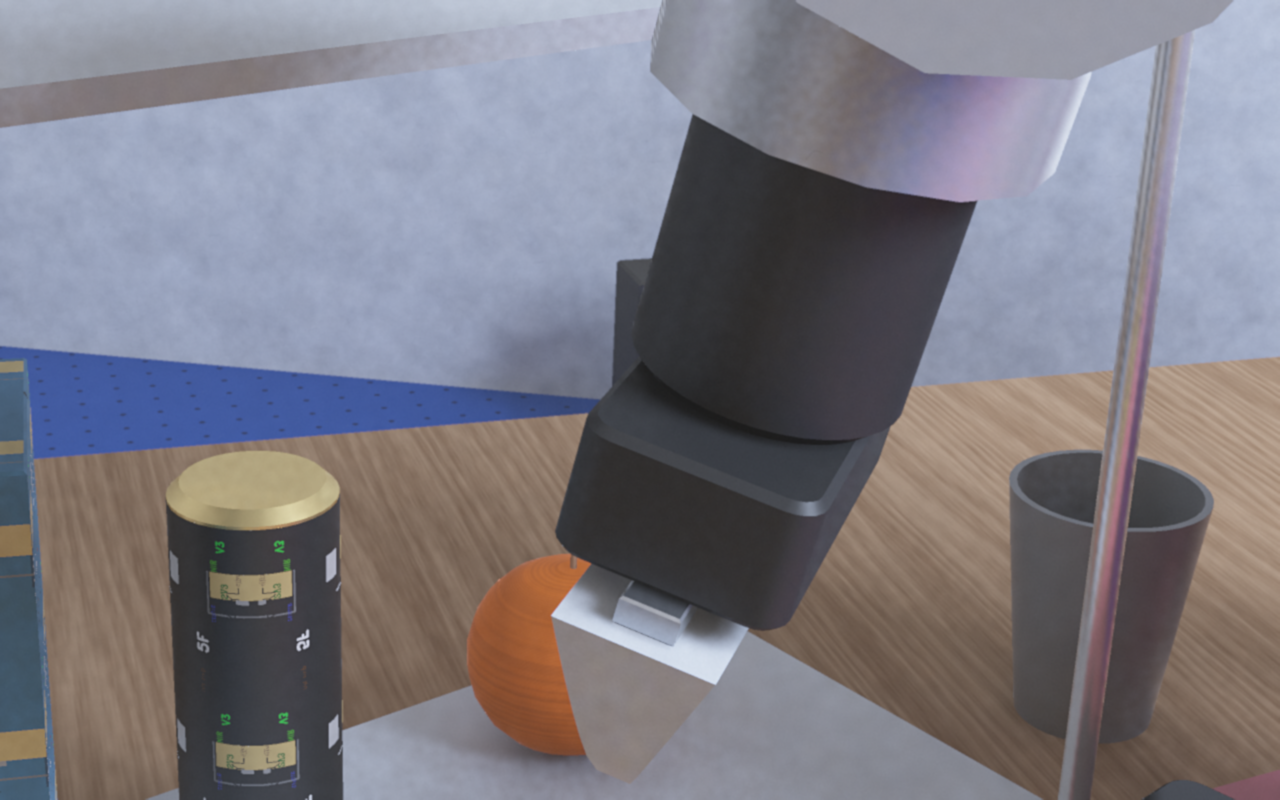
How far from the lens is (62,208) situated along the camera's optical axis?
318.9 centimetres

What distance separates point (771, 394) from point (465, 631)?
1.695ft

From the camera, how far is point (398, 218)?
3.120m

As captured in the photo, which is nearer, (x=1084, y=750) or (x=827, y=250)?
(x=827, y=250)

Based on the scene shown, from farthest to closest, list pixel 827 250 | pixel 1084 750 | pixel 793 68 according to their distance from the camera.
1. pixel 1084 750
2. pixel 827 250
3. pixel 793 68

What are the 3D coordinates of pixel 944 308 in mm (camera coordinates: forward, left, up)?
(3054, -434, 130)

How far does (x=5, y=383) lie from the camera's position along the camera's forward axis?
1.744ft

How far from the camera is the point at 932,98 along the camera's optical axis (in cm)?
34.3

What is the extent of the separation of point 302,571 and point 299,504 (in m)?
0.021

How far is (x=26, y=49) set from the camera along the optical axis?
44.6 cm

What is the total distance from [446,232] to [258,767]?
247.9 cm

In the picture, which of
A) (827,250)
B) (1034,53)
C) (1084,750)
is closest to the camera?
(1034,53)

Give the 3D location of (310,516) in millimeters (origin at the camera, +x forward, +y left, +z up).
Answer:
(649, 100, -35)

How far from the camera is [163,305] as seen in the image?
322.2 centimetres

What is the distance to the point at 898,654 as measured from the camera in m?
0.876

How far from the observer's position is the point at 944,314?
3.057 metres

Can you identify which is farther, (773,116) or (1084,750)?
(1084,750)

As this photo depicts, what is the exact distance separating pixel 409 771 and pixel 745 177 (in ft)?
1.443

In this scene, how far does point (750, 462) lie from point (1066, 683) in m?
0.460

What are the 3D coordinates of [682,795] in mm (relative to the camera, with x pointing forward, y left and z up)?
(753, -15, -139)

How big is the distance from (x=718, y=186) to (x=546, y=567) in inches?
15.95

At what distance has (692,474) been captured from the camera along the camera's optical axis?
0.373 meters

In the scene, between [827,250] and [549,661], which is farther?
[549,661]
